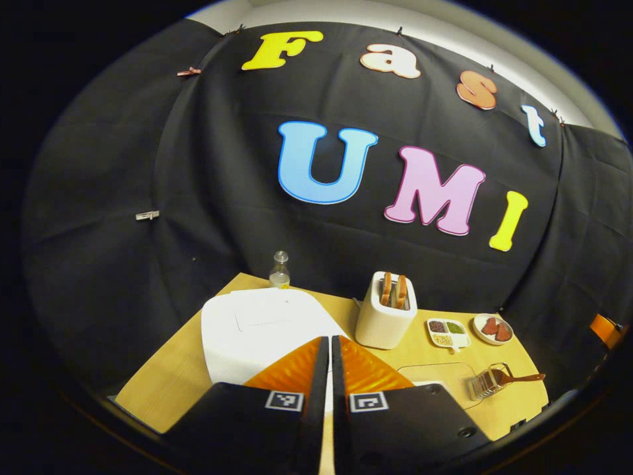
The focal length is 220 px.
> Say the depth of the small bottle near (x=279, y=270).
A) 593 millimetres
B) 174 millimetres
C) 322 millimetres
A
> Find the distance between the plate near (x=492, y=328) and the camera.
A) 492 millimetres
B) 1007 millimetres
A
> If I drew a straight line from the small bottle near (x=279, y=270) to the toaster near (x=386, y=311), how long would it be?
A) 114 millimetres
B) 227 millimetres
C) 320 millimetres
D) 161 millimetres
C
> what is distance of the surface at (x=314, y=260) to the camera
A) 745 millimetres
B) 466 millimetres
A
> Please tell me the depth of the toaster near (x=386, y=311) as seen from the camera.
A) 432 millimetres
B) 302 millimetres
C) 148 millimetres
D) 211 millimetres
A
> Looking at this photo, what's the depth of the surface at (x=208, y=256)?
A) 774 millimetres
B) 489 millimetres
C) 308 millimetres
D) 1226 millimetres
A
> Find the depth of the surface at (x=492, y=167).
A) 768 millimetres
B) 518 millimetres
C) 350 millimetres
D) 1139 millimetres
B
> At what distance from the camera does the surface at (x=251, y=144) appear?
A) 647 millimetres
B) 908 millimetres
C) 1273 millimetres
A
